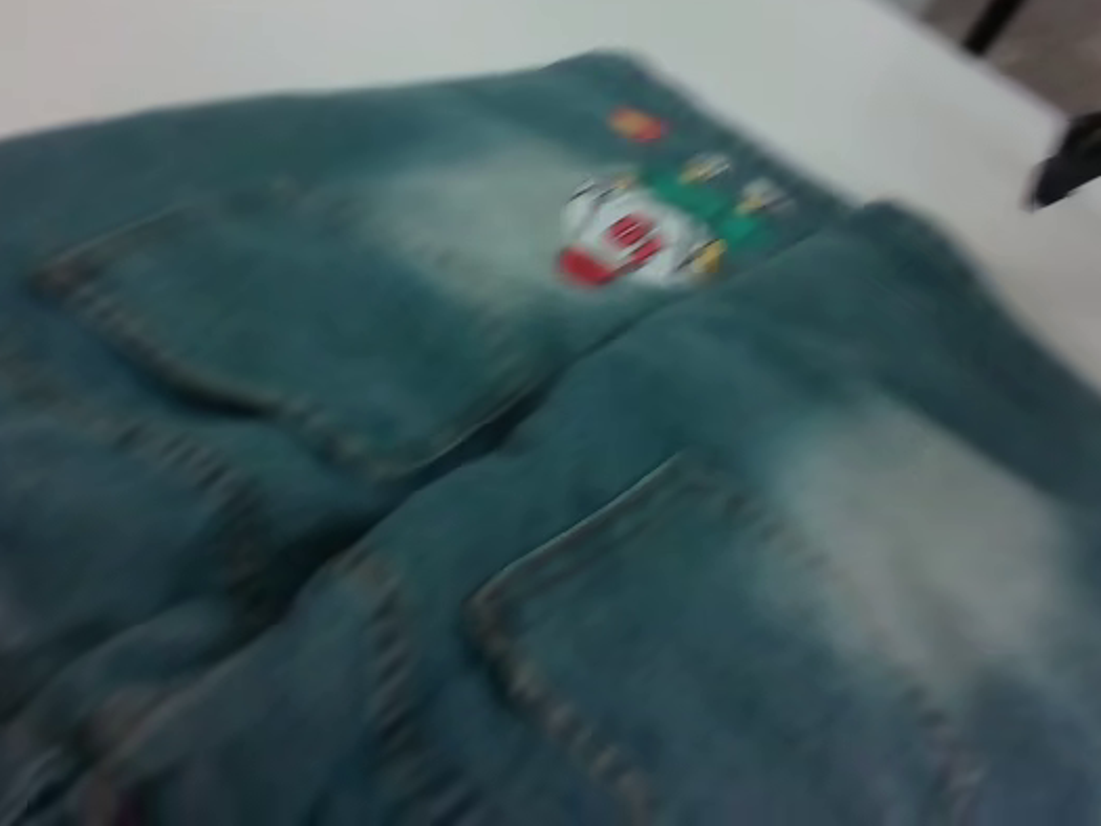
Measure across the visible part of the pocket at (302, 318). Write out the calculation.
Actual size ~ 12.9 cm
Endpoints: (101, 237), (510, 402)
Apparent size = sqrt((510 - 101)**2 + (402 - 237)**2) = 441 px
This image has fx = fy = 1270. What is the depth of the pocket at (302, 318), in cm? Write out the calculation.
Depth = focal length * actual size / apparent size = 1270 * 12.9 / 441 = 37.1 cm
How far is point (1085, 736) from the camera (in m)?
0.37
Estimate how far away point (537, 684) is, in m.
0.30
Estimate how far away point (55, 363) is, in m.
0.33
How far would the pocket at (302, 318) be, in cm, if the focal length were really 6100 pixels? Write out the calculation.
Depth = focal length * actual size / apparent size = 6100 * 12.9 / 441 = 178.4 cm
